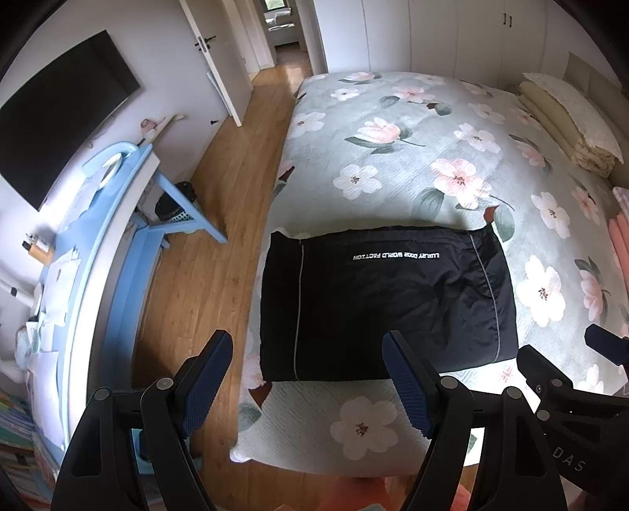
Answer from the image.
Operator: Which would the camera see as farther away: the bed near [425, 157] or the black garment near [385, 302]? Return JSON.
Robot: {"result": "bed"}
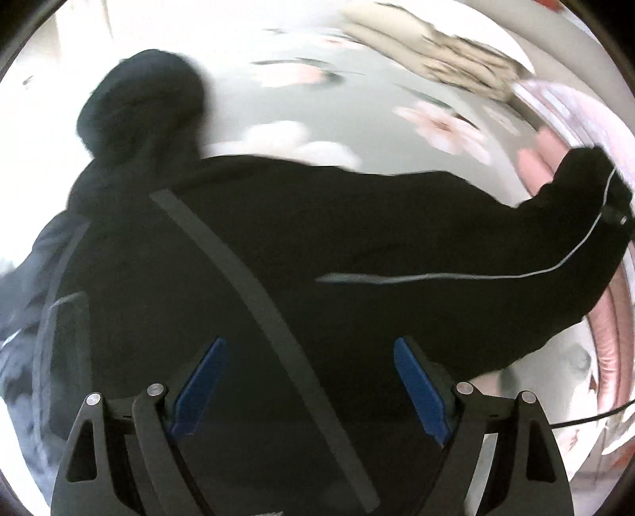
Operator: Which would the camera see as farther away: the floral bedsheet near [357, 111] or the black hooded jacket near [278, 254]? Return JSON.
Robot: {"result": "floral bedsheet"}
